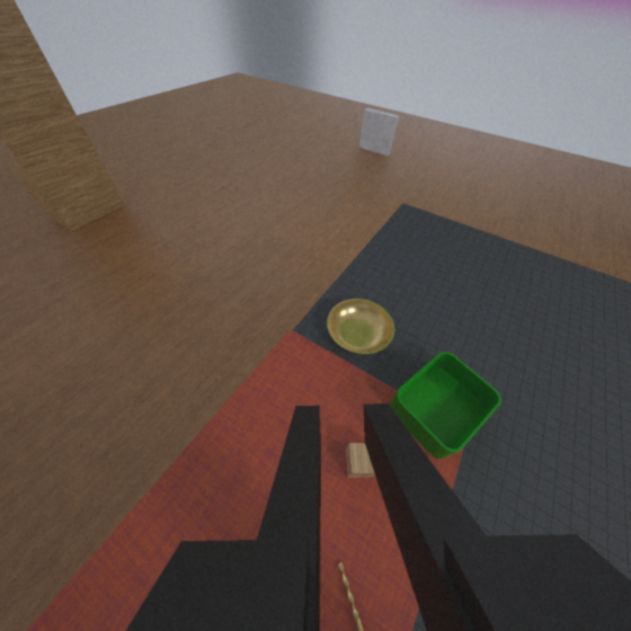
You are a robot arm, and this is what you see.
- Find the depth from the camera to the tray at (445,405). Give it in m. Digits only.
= 0.336
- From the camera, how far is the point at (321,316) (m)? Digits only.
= 0.416
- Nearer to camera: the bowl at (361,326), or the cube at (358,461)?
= cube
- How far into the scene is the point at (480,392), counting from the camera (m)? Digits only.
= 0.334
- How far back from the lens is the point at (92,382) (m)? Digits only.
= 1.286
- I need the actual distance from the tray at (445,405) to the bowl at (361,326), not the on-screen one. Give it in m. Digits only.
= 0.147
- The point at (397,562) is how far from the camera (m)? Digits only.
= 0.248
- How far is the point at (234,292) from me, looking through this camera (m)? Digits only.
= 1.663
